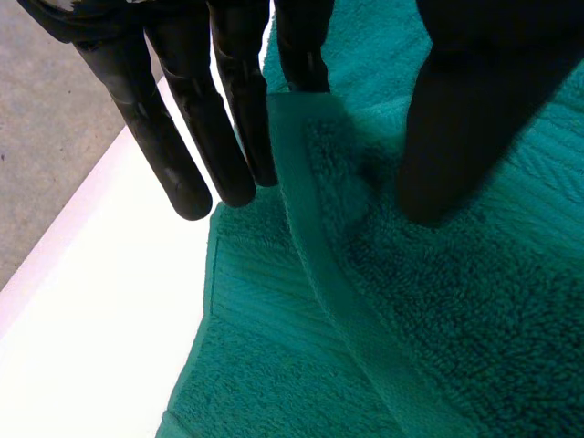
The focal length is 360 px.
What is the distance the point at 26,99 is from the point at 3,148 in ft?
0.249

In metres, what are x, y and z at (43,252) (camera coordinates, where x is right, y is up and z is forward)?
(-0.343, -0.042, 0.488)

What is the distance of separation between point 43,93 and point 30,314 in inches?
12.61

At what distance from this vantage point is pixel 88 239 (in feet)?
1.290

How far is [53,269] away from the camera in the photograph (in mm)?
419

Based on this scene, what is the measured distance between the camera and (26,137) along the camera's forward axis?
50.8 centimetres

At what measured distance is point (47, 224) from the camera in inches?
21.53

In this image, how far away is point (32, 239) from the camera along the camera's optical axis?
53.9 centimetres

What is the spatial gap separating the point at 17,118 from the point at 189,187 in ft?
1.738

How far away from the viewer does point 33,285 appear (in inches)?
17.17

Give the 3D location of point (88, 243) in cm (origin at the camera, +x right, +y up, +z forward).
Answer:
(-22.3, -2.3, 38.8)

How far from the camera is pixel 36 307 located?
38.7 cm

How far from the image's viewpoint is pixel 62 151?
0.539 meters

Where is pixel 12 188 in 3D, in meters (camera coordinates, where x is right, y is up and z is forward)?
(-0.404, 0.048, 0.511)

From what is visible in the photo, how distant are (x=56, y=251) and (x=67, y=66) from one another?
0.277 metres

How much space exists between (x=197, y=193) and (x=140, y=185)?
0.289 m

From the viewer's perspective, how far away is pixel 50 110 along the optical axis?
520 millimetres
